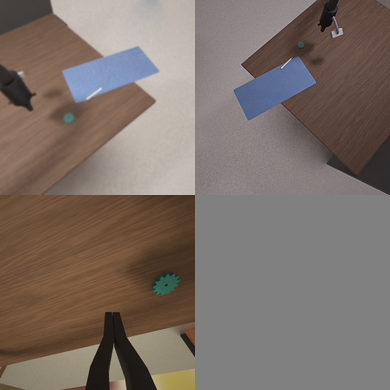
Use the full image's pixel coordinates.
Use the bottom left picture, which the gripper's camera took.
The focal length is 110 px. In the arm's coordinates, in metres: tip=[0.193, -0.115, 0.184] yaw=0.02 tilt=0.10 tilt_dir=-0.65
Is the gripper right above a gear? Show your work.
Gear: pixel (165, 283)
Where the gripper would land: (103, 271)
Gap right in the image: about 0.121 m
Gap up in the image: about -0.028 m
Image right, in the arm's axes = (cos(yaw), sin(yaw)) = (cos(0.02), sin(0.02)) = (1.000, 0.020)
Image up, in the arm's axes = (-sin(yaw), cos(yaw)) = (-0.020, 1.000)
Move = gap right * image right + gap up * image up = 0.121 * (1.000, 0.020) + (-0.028) * (-0.020, 1.000) = (0.122, -0.026) m
New position = tip + move = (0.193, -0.115) + (0.122, -0.026) = (0.315, -0.141) m
Distance to move = sqrt(0.122^2 + (-0.026)^2) = 0.125 m
Lined up (within 0.02 m)? 0.125 >= 0.02, so no
